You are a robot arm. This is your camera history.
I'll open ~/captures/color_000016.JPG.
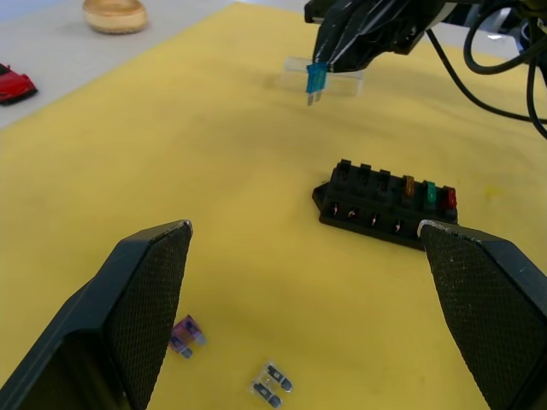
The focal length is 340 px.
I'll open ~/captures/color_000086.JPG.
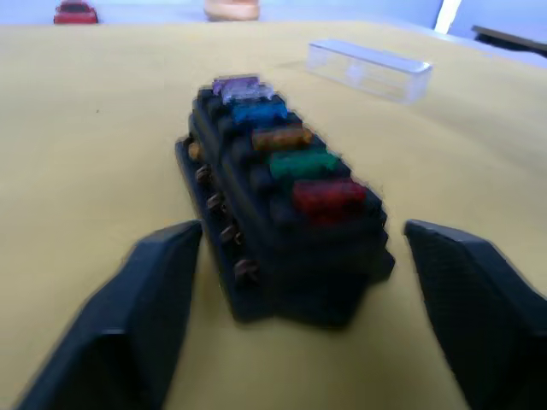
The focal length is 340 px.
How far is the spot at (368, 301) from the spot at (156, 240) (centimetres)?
6.3
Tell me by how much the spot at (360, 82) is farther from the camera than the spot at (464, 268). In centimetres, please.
20.3
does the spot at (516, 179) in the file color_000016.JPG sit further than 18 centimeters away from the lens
yes
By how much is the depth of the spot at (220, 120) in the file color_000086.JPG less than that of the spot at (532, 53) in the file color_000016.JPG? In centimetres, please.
13.2
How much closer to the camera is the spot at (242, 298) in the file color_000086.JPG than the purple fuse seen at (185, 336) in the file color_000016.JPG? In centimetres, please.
8.9
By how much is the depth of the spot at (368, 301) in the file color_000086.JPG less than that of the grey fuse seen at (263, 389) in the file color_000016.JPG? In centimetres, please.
6.5
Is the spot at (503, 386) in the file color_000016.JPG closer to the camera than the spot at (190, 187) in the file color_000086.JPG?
yes
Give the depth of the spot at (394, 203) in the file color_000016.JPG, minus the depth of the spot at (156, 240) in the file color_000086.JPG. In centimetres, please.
15.2
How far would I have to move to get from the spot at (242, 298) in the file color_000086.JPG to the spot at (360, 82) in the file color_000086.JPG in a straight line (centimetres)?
23.6
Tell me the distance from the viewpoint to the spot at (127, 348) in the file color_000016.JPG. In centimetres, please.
6.3
